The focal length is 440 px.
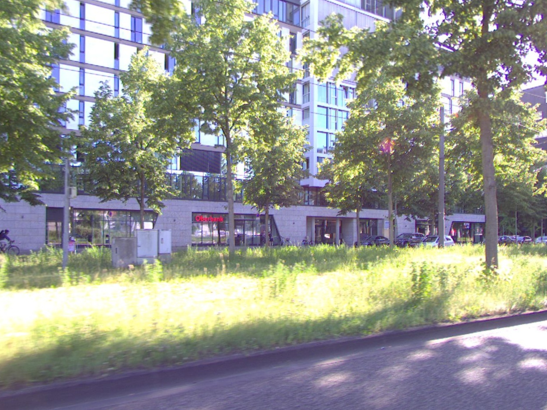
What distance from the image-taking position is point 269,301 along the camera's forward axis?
6.45 metres

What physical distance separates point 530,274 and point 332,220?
2047 inches

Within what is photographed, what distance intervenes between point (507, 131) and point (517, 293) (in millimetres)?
22943

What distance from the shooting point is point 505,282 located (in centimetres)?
885

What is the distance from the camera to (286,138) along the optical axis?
3532cm

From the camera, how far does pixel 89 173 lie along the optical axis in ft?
91.0

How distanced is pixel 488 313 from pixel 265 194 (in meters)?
27.8

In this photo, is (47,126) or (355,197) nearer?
(47,126)

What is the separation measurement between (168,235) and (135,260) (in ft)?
5.33

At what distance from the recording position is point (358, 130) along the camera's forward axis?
2386cm

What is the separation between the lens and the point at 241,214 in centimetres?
4773

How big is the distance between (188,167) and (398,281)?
38963mm

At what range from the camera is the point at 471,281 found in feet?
26.7

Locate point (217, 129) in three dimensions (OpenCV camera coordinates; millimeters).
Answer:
(-2500, -3174, 19107)

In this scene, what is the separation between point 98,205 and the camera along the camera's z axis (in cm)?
3928

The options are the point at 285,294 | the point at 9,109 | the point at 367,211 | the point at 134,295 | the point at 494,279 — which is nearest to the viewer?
the point at 134,295

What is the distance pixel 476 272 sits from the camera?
9486mm

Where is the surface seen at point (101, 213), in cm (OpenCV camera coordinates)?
(-1611, 71, 3953)

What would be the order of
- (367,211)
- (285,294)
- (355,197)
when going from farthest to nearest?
(367,211), (355,197), (285,294)

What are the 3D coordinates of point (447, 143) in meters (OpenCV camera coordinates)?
(11.98, -4.09, 31.75)

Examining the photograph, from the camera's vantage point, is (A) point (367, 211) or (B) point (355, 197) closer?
(B) point (355, 197)

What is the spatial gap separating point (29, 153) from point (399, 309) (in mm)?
12633

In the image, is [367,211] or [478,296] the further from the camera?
[367,211]
